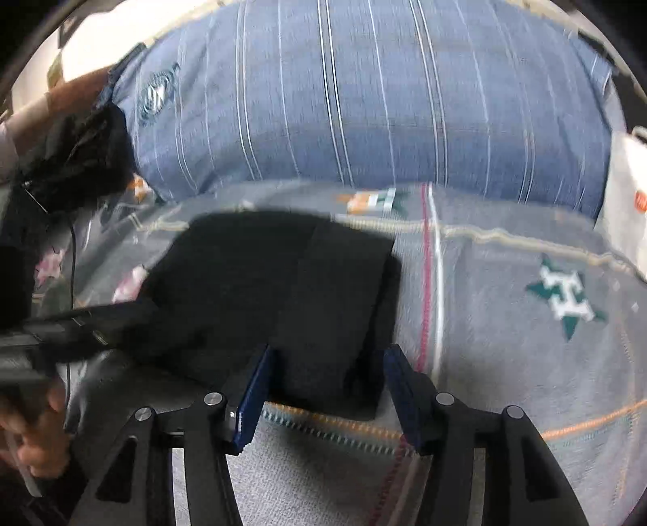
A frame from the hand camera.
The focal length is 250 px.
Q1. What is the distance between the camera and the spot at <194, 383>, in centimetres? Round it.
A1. 14 cm

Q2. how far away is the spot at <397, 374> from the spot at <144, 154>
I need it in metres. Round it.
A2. 0.66 m

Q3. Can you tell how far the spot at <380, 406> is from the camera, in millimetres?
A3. 127 mm

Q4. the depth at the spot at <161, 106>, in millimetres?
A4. 362 mm

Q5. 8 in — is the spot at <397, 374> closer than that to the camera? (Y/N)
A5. Y

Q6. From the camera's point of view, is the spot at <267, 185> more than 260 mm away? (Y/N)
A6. Y

